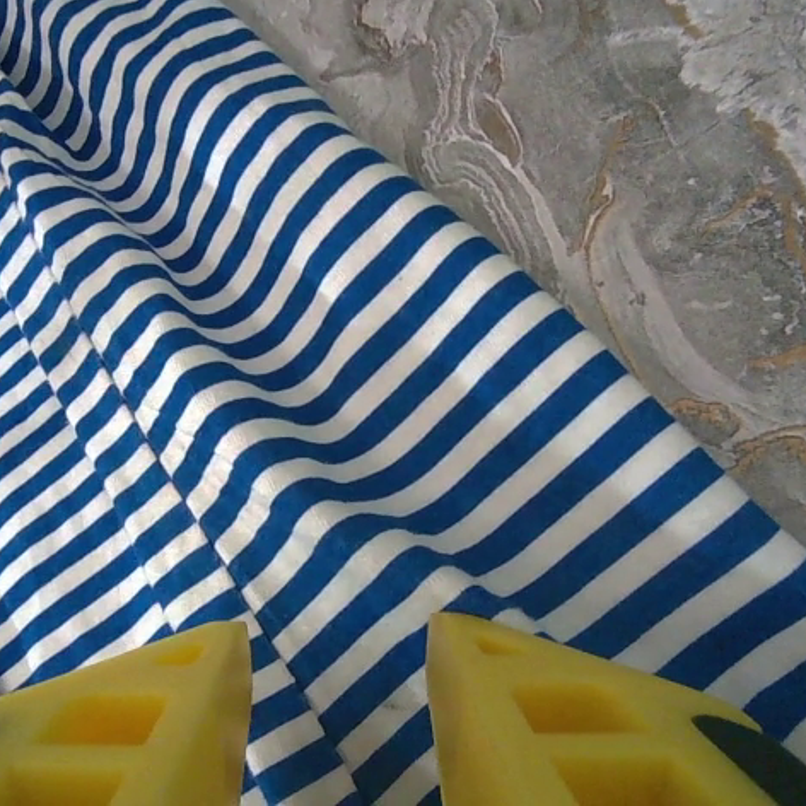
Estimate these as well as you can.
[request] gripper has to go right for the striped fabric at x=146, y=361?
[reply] no
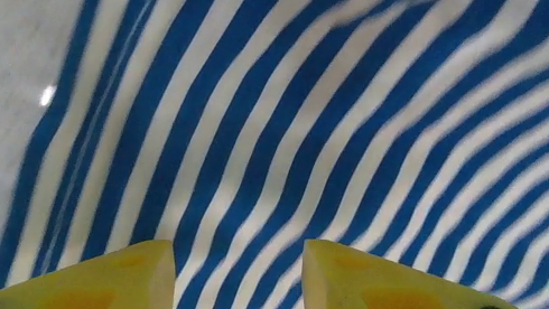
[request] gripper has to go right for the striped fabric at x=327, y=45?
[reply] yes
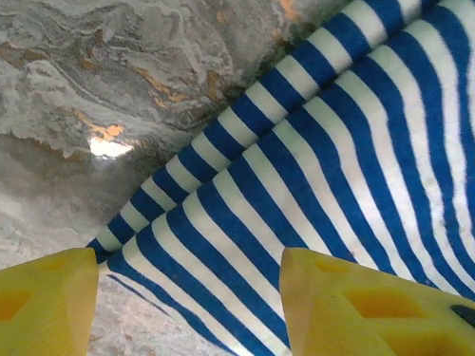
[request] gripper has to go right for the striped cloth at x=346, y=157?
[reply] yes
